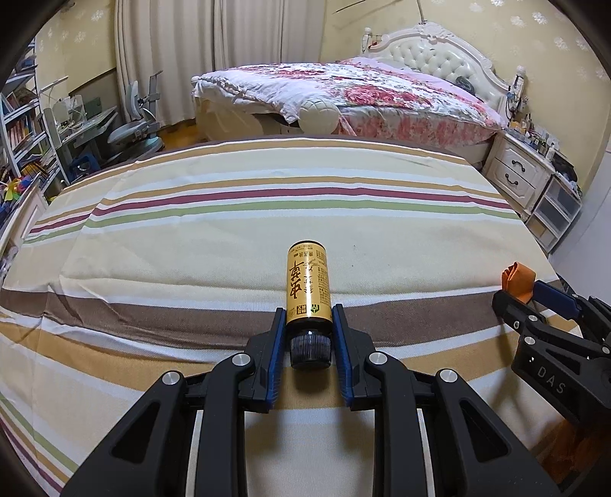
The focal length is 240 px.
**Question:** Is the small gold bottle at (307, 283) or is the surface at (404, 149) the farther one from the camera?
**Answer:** the surface at (404, 149)

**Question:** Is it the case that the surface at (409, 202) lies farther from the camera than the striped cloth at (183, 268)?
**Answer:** yes

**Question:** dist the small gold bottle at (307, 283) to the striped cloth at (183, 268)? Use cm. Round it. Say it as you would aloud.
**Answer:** ten centimetres

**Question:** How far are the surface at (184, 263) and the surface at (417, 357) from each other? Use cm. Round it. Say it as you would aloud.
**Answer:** seventeen centimetres

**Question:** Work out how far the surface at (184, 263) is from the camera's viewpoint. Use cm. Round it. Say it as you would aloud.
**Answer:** fifteen centimetres

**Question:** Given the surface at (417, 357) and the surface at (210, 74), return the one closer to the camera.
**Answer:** the surface at (417, 357)

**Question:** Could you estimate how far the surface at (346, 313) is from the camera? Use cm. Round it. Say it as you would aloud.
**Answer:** thirteen centimetres

